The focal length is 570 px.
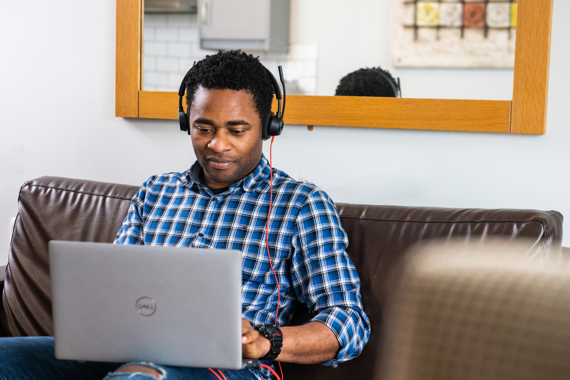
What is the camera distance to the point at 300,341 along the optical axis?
3.68ft

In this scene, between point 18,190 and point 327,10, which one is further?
point 18,190

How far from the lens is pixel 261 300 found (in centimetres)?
130

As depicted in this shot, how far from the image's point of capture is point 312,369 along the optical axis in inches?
52.1

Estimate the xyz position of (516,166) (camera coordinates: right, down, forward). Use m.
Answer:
(0.63, -0.06, 1.55)

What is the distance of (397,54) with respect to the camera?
162 centimetres

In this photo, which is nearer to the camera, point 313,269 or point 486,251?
point 486,251

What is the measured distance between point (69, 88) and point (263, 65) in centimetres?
80

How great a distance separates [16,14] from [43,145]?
485 mm

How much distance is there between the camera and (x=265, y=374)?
1.21 m

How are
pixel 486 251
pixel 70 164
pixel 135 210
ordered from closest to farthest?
pixel 486 251
pixel 135 210
pixel 70 164

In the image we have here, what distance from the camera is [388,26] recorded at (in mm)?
1628

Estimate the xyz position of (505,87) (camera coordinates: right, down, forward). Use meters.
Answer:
(0.59, -0.27, 1.53)

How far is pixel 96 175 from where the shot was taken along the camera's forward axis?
2.06 meters

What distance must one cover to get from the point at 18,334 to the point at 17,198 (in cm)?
69

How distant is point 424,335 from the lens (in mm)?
357

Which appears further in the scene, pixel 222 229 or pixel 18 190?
pixel 18 190

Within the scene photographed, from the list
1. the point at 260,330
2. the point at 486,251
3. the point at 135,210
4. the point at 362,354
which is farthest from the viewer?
the point at 135,210

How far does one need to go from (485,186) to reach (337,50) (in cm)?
57

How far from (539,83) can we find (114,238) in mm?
1205

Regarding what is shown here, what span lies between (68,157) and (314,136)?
3.06ft

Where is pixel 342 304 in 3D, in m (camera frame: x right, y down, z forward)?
(0.12, 0.25, 1.23)

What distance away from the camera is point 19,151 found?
84.5 inches
